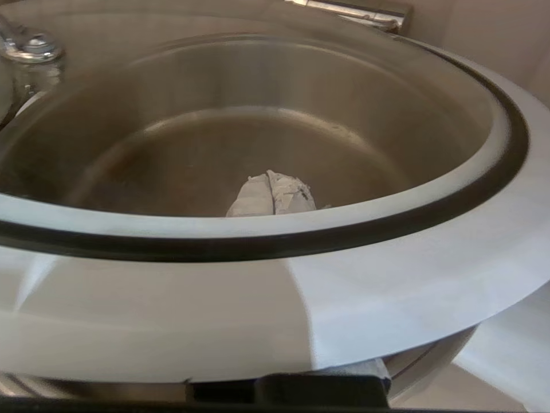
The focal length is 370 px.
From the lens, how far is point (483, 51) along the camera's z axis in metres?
0.318

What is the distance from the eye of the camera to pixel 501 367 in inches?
6.63

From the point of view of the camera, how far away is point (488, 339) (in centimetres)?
17.3

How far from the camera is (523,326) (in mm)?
175

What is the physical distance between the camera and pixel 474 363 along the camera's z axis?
17.0 cm

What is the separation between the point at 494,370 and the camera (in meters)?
0.168

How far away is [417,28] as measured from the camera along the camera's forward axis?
0.329 metres
